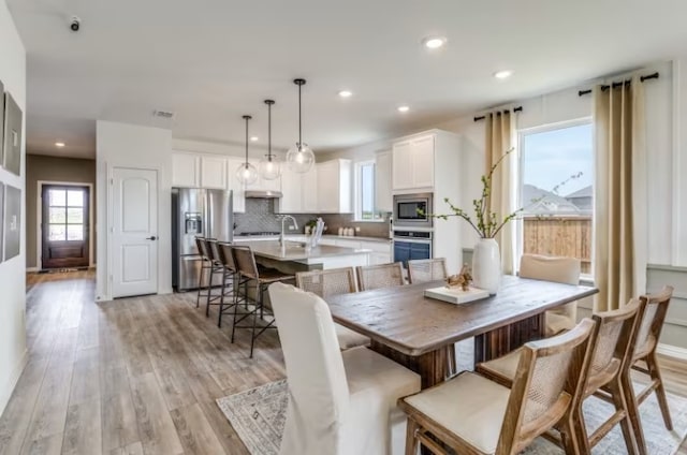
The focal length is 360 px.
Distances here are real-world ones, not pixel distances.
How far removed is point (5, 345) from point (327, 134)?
4.73m

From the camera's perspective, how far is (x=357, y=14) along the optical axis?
2.45m

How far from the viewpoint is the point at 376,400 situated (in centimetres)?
160

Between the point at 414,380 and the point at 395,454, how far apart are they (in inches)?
13.3

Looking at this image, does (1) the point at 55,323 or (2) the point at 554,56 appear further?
(1) the point at 55,323

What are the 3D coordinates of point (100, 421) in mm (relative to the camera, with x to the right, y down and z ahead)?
(-1508, 1202, 2215)

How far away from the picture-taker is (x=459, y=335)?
1555mm

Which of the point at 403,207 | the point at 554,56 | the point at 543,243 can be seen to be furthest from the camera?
the point at 403,207

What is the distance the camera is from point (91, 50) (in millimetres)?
2971

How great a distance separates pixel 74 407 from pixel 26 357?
116 cm

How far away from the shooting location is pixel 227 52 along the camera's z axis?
298cm

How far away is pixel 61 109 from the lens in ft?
15.2

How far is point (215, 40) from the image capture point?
2787 mm

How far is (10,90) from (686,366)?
5633 mm

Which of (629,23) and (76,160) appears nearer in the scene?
(629,23)

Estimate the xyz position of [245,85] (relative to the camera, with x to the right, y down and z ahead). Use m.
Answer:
(-1.02, -1.48, 3.72)

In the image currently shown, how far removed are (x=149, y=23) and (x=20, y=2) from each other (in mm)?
741

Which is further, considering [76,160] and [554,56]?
[76,160]

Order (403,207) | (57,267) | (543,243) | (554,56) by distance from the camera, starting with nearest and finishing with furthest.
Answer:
(554,56) < (543,243) < (403,207) < (57,267)

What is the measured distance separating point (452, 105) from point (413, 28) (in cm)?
203

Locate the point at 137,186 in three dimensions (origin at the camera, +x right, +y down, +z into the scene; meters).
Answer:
(-3.15, -0.63, 5.47)

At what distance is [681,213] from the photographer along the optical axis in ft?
10.3

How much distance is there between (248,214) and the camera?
7137 mm
